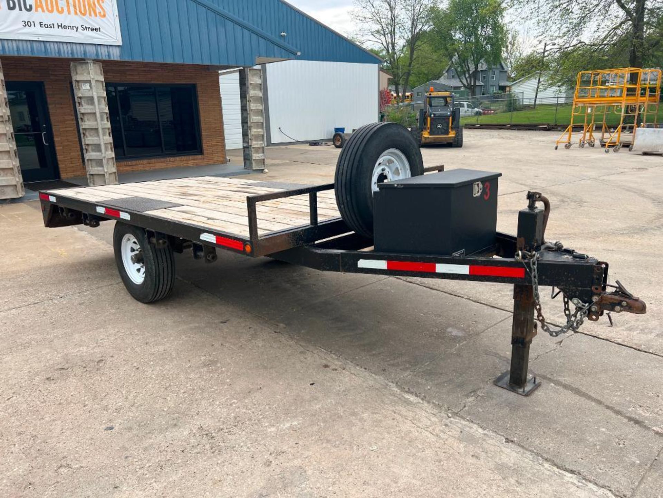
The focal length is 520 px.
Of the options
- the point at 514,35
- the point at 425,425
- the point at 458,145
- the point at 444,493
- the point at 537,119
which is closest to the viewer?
the point at 444,493

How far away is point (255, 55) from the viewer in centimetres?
1444

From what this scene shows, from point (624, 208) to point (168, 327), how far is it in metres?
8.14

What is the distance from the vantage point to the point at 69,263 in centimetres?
655

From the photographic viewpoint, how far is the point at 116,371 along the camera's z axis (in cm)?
372

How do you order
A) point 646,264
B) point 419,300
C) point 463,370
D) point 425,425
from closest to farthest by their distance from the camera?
point 425,425, point 463,370, point 419,300, point 646,264

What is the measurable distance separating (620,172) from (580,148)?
716 cm

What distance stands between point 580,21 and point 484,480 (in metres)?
33.5

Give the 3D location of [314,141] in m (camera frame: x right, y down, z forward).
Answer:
(-0.90, -5.60, 27.16)

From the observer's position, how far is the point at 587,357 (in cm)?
376

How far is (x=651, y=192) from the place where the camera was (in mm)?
10680

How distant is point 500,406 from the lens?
10.4 ft

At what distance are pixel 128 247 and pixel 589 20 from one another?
106 feet

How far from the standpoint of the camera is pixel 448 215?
2.98 m

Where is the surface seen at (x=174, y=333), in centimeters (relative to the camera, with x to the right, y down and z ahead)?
(-132, 71, 435)

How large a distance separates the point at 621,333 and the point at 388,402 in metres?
2.16

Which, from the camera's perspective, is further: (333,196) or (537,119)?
(537,119)

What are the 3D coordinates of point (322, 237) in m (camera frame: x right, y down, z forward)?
(-0.07, -0.09, 3.81)

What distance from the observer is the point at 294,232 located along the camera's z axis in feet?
11.9

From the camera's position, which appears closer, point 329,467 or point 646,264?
point 329,467

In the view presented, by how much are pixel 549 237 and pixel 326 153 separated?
15256 millimetres

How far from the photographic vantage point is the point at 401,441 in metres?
2.86

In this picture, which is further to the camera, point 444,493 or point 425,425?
point 425,425
